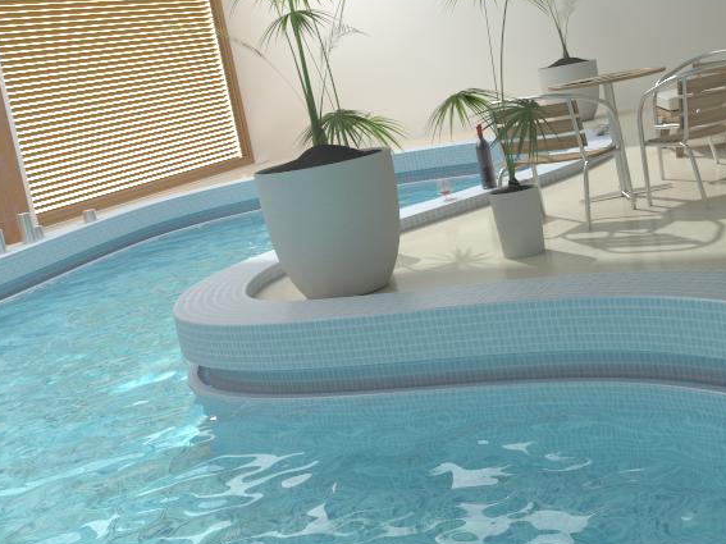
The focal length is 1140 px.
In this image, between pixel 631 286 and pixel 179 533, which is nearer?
pixel 179 533

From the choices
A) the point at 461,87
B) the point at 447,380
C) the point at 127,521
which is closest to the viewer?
the point at 127,521

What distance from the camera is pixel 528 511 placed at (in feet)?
10.6

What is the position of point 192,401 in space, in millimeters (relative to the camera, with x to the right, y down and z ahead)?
(-741, 564, 5150)

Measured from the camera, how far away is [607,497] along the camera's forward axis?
3.20m

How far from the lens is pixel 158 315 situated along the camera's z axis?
7.35m

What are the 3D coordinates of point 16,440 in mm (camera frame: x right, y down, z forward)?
(-1481, 719, 5125)

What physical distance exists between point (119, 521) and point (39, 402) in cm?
201

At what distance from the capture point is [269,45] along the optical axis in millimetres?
14930

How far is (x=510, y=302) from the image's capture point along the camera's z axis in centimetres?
429

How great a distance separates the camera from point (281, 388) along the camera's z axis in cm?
499

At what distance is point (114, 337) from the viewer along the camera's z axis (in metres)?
6.94

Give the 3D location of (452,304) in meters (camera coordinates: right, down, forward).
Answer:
(0.35, 0.12, 4.44)

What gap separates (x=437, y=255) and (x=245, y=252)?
3549mm

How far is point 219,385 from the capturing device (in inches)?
209

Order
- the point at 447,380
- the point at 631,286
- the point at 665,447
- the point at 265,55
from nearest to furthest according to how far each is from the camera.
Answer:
the point at 665,447, the point at 631,286, the point at 447,380, the point at 265,55

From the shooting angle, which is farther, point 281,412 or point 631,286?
point 281,412

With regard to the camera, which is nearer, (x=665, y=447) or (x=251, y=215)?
(x=665, y=447)

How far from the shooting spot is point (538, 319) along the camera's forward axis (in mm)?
4250

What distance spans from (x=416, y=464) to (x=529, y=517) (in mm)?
668

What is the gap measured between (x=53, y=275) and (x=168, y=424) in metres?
5.59

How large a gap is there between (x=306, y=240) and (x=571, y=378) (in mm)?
1488

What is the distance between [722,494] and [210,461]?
6.42ft
